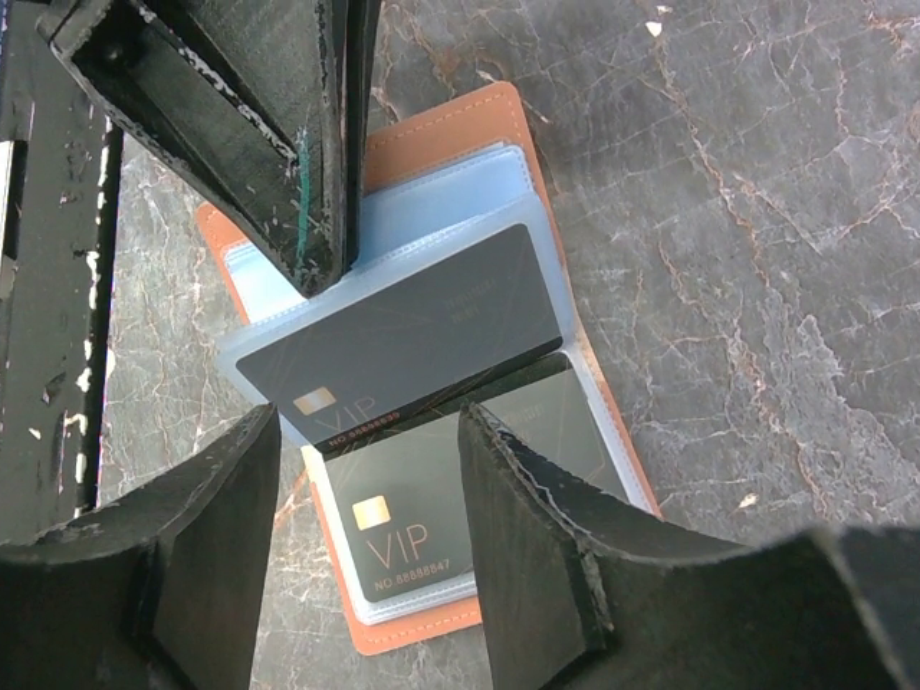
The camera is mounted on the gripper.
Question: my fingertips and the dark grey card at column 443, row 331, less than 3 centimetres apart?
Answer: No.

